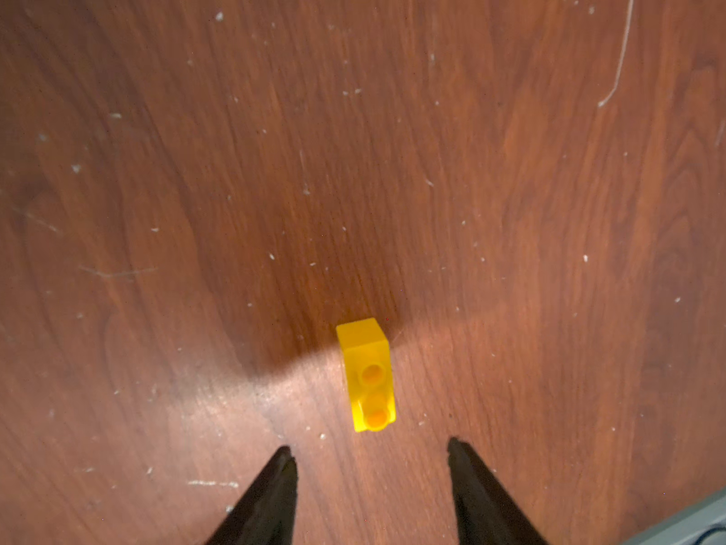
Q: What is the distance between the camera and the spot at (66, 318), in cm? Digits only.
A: 10.1
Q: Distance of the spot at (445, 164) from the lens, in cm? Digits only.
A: 11.4
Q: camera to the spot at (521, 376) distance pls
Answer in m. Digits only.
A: 0.148
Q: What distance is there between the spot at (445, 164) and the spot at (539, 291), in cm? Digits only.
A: 7.3
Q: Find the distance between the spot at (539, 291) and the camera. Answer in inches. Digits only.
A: 5.4
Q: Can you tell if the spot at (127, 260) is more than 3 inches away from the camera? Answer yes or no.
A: Yes
